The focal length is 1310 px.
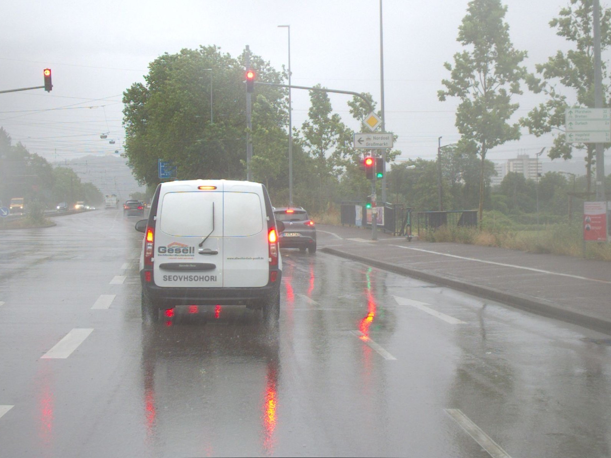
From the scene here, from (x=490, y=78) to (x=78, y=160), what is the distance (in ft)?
101

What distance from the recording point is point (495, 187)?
146ft

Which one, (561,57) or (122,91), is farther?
(561,57)

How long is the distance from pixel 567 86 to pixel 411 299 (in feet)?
59.8

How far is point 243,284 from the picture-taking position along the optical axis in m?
15.7

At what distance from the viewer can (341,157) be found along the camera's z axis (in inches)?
3098

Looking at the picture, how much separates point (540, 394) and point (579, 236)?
21.8 metres

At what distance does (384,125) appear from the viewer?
50.8 meters

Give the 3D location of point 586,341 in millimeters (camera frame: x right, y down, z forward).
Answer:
(3129, 1245, 14613)

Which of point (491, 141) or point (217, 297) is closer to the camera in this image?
point (217, 297)

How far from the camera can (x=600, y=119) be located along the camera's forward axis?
28.6m

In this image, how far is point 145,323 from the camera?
1551 cm

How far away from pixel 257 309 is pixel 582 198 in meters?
18.5

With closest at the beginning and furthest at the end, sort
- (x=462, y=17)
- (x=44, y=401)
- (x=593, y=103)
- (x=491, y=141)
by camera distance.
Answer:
(x=44, y=401) → (x=593, y=103) → (x=491, y=141) → (x=462, y=17)

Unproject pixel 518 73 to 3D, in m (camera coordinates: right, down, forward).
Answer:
(7.14, -5.20, 44.08)

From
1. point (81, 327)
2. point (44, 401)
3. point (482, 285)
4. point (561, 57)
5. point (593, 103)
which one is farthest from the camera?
point (561, 57)

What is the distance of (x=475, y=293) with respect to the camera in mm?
21835

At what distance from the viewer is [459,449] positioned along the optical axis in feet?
26.8

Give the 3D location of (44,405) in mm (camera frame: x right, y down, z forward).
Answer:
(-1928, 1298, 9639)

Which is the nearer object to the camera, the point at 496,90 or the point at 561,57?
the point at 561,57

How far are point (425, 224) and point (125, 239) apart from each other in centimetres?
3600

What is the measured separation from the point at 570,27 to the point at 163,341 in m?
20.4

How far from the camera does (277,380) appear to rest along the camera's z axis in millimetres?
15700
